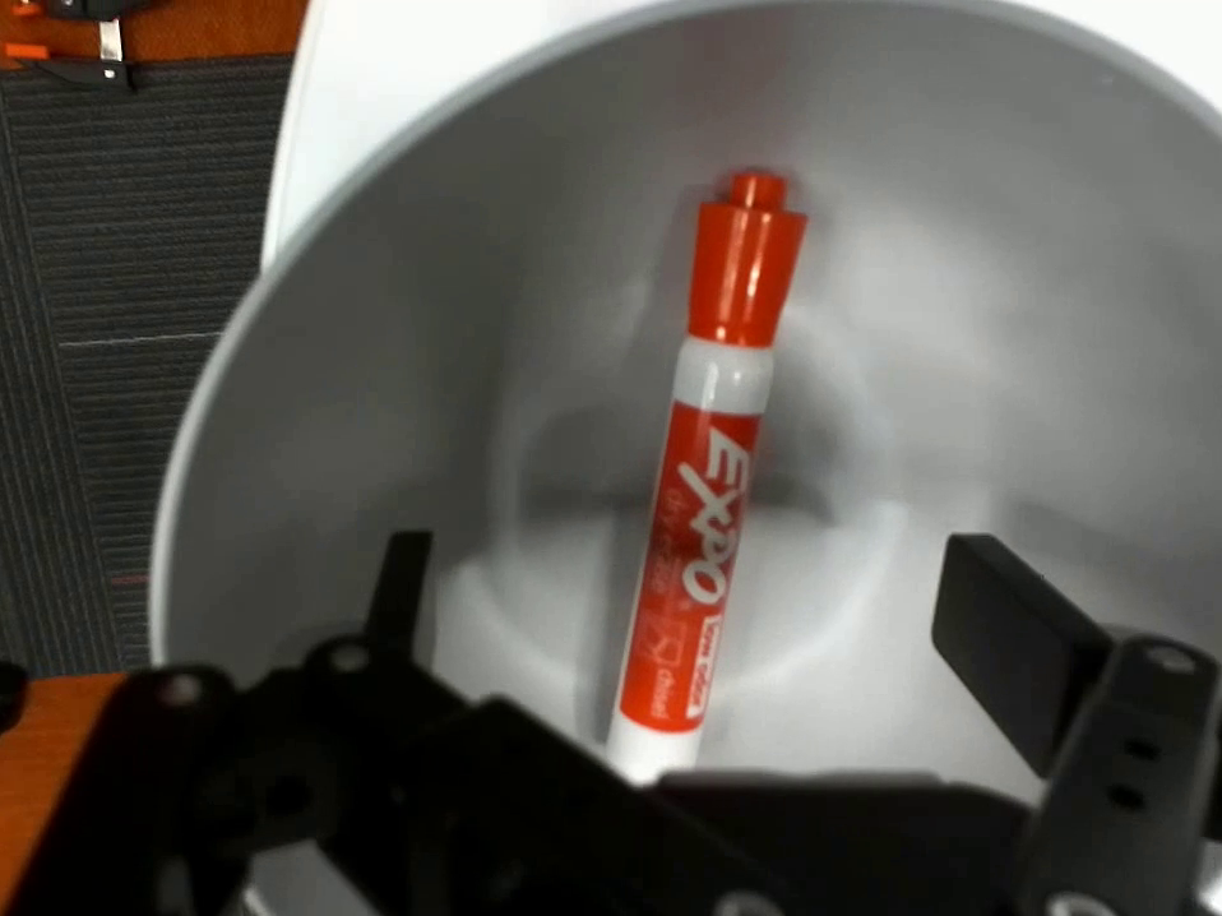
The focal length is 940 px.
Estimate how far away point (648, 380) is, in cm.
18.2
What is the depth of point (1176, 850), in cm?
7.7
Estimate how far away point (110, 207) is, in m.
0.857
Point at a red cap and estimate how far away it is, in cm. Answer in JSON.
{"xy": [751, 231], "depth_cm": 15.3}
